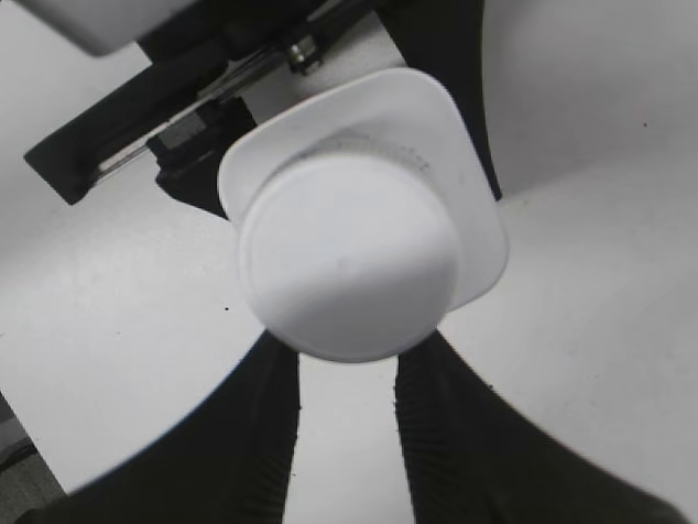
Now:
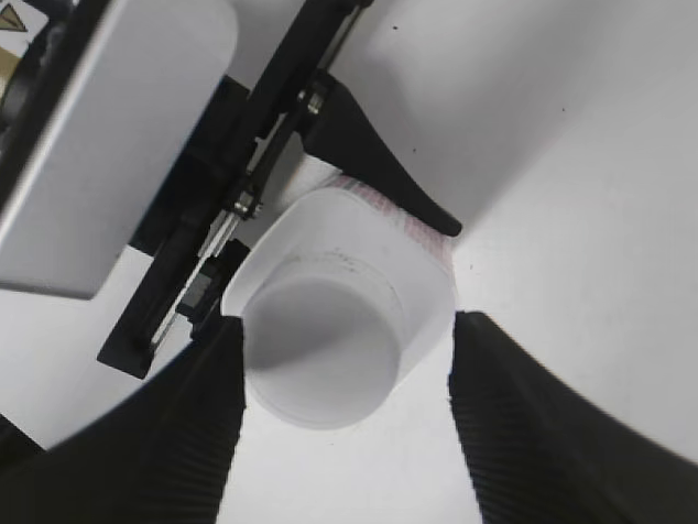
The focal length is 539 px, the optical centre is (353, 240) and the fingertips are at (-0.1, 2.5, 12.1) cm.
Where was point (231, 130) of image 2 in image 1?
out of view
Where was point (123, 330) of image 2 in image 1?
[75, 135]
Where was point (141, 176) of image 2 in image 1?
out of view
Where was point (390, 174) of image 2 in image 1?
[469, 99]
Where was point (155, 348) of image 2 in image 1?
[100, 176]
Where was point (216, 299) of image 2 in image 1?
[210, 151]
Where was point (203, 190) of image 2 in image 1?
[267, 9]
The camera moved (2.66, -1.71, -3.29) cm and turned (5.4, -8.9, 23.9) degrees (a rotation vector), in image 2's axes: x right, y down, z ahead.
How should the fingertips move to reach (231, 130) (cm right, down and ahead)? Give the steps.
In image 1: out of view, so can't triangulate
Depth by eye ≈ 16.1 cm
Right of the camera = (x − centre x) × depth / focal length = (231 − 353) × 16.1 / 539 = -3.6 cm
Down from the camera = (y − centre y) × depth / focal length = (130 − 240) × 16.1 / 539 = -3.3 cm
Offset = (right, down, depth) − fingertips = (-3.6, -3.3, 16.1) − (-0.1, 2.5, 12.1) = (-3.5, -5.8, 4.0) cm
Between the fingers? no
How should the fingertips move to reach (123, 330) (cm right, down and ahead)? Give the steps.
In image 1: (75, 135)
Lens distortion: small
Without the rotation = (75, 135) rotated by (-5.4, 8.9, -23.9) degrees = (166, 287)
Parallax in x = 166 − 123 = 43 px
Pixels from centre = 166 − 353 = -187 px
Depth = (focal length × move right − pixels from centre × move ahead) / parallax = (539 × 2.66 − (-187) × (-3.29)) / 43 = (1433.74 − 615.23) / 43 = 818.51 / 43 = 19.0 cm
Right of the camera = (x − centre x) × depth / focal length = (123 − 353) × 19.0 / 539 = -8.1 cm
Down from the camera = (y − centre y) × depth / focal length = (330 − 240) × 19.0 / 539 = 3.2 cm
Offset = (right, down, depth) − fingertips = (-8.1, 3.2, 19.0) − (-0.1, 2.5, 12.1) = (-8.0, 0.7, 6.9) cm
Between the fingers? no
